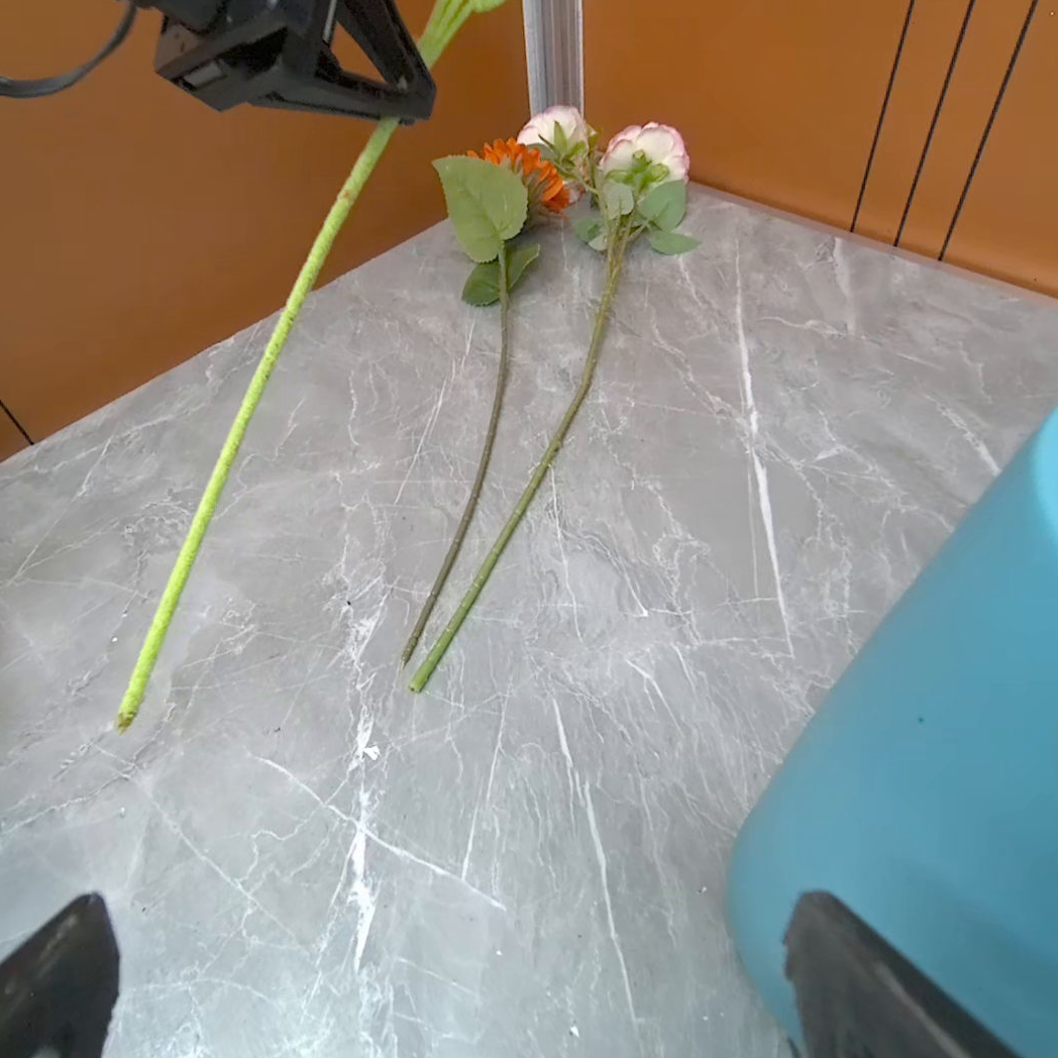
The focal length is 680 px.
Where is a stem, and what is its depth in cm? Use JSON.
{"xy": [625, 232], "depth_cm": 56.8}
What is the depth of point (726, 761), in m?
0.300
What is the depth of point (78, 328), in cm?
59.2
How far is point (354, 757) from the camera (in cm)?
33.1
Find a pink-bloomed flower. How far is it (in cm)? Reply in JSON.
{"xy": [651, 143], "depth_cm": 58.4}
